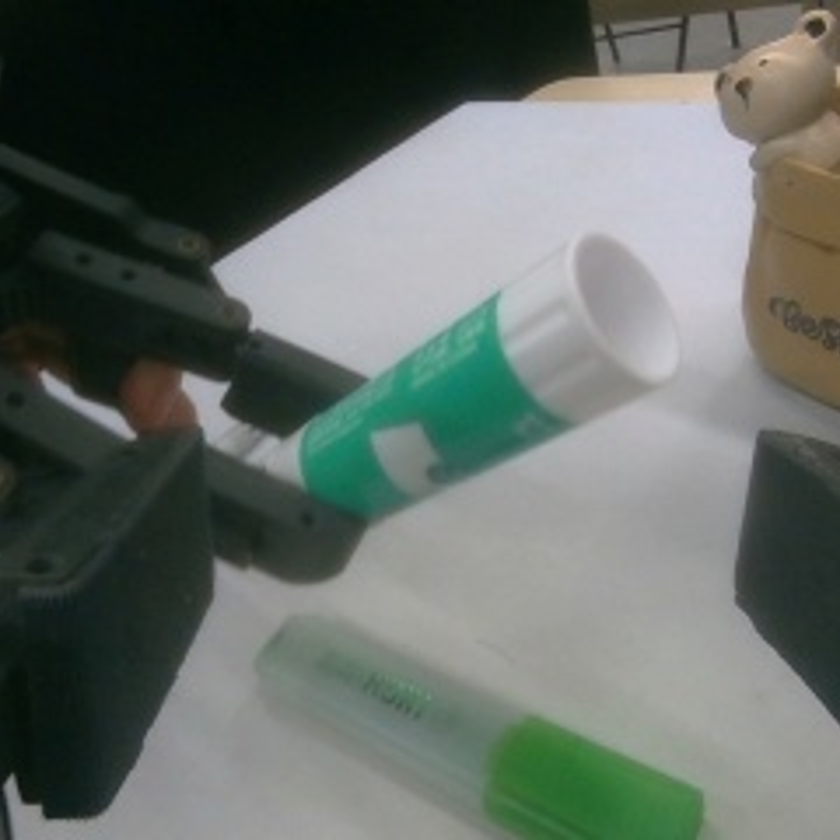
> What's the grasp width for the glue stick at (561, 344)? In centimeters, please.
2.2
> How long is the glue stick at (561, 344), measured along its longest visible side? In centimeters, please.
6.9
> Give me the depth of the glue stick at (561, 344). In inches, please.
4.2
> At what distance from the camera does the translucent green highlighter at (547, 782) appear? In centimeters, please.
15.9
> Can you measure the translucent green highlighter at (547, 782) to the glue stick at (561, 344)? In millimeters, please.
102
